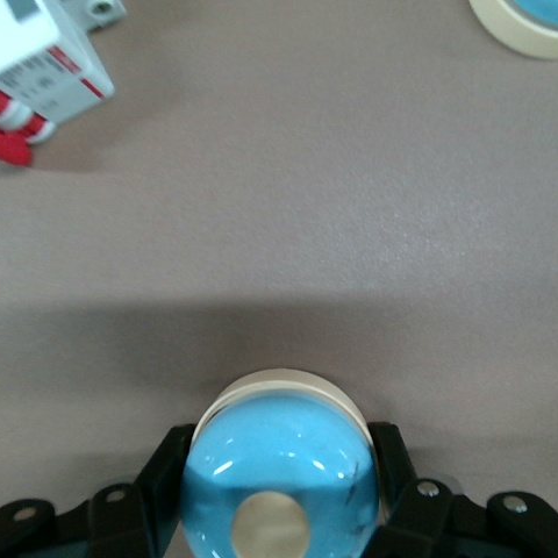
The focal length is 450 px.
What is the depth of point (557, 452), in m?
0.15
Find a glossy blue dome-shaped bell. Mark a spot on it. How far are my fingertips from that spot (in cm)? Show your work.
Where the fingertips would meet: at (283, 444), depth ≈ 16.4 cm
Glossy blue dome-shaped bell: at (280, 483), depth ≈ 11.7 cm
Forward = object depth − fingertip depth = 11.7 − 16.4 = -4.7 cm
Right of the fingertips ≈ 0.2 cm
Down from the fingertips ≈ -0.7 cm
Distance = √(forward² + right² + down²) = √((-4.7)² + 0.2² + (-0.7)²) = 4.8 cm
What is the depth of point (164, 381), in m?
0.15
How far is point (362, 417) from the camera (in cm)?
14.7
